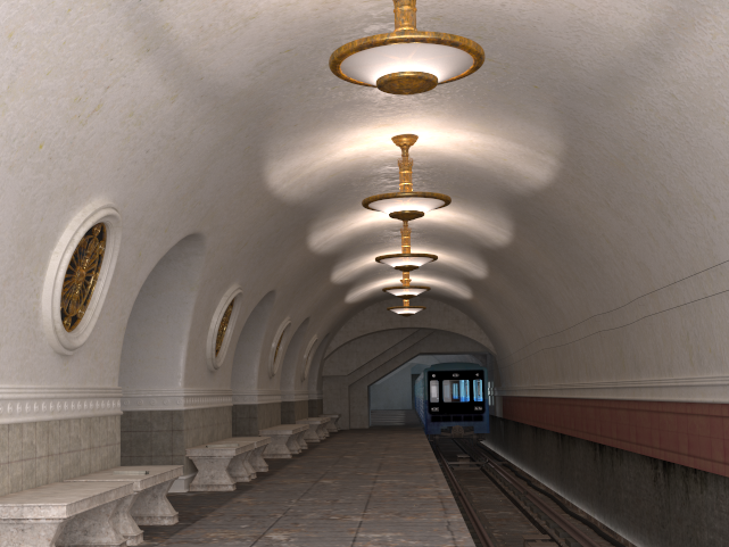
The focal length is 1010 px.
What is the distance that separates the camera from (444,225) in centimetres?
1730

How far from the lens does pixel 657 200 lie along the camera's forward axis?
9516mm

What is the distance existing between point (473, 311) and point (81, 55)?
22.8 meters

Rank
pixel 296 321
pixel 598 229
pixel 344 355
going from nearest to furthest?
1. pixel 598 229
2. pixel 296 321
3. pixel 344 355

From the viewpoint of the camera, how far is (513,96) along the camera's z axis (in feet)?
31.1

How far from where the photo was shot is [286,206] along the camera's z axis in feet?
42.0

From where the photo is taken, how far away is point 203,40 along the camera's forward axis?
703 centimetres

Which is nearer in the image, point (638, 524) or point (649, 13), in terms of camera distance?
point (649, 13)

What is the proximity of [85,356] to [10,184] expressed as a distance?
2481 millimetres

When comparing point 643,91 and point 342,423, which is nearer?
point 643,91

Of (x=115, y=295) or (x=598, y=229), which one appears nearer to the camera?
(x=115, y=295)

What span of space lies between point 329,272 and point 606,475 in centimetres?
695

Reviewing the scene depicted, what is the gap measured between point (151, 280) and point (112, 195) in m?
4.00

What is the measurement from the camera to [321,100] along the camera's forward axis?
9.53 meters

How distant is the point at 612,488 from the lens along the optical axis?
15.1 m

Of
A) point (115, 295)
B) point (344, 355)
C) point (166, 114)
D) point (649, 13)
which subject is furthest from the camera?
point (344, 355)

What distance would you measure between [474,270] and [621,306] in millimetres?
8372

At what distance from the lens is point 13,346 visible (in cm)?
672

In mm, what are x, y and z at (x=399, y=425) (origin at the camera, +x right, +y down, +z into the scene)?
(1193, 5185, 34182)

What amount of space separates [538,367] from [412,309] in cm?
445

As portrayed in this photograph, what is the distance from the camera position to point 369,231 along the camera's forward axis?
17.5m

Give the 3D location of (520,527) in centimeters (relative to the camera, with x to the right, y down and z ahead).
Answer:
(259, 422, 1674)

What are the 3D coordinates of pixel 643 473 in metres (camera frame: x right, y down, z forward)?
(3.60, 2.59, 13.10)
